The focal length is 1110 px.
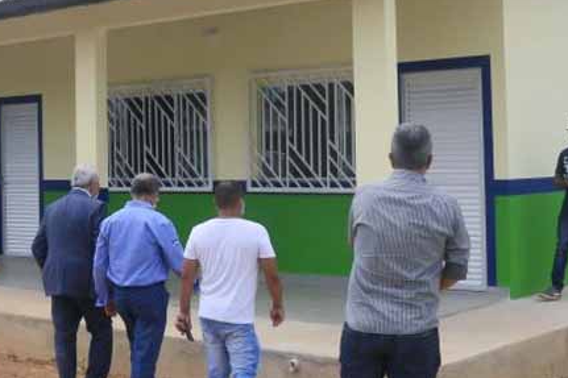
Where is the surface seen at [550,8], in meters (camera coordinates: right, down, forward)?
(2.32, -1.58, 9.72)

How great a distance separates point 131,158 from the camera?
12392 millimetres

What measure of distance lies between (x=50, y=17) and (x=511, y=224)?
473 centimetres

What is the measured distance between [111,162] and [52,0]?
10.3 feet

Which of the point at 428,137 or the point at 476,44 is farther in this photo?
the point at 476,44

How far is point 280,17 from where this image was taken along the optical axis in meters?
10.8

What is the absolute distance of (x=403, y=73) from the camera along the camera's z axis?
9905 millimetres

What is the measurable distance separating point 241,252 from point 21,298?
4377 millimetres

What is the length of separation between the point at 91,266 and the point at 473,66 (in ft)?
13.2

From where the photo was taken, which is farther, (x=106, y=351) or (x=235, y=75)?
(x=235, y=75)

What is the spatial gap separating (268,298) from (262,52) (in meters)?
2.55

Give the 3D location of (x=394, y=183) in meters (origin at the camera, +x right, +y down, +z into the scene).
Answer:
(0.47, -0.02, 4.73)

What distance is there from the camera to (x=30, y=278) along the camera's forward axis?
37.3 feet

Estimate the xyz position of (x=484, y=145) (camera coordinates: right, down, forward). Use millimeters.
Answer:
(1686, -372, 9457)

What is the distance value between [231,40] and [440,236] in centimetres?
686

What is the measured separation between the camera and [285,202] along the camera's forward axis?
10.9 m

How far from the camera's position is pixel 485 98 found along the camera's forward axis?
9.37m

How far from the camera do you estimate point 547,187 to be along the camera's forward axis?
969cm

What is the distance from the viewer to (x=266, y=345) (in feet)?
24.2

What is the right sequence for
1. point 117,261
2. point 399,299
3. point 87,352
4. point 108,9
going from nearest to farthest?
point 399,299, point 117,261, point 87,352, point 108,9

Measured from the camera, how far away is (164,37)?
38.9 ft

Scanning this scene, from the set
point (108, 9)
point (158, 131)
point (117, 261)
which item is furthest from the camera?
point (158, 131)

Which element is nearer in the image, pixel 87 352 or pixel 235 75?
pixel 87 352
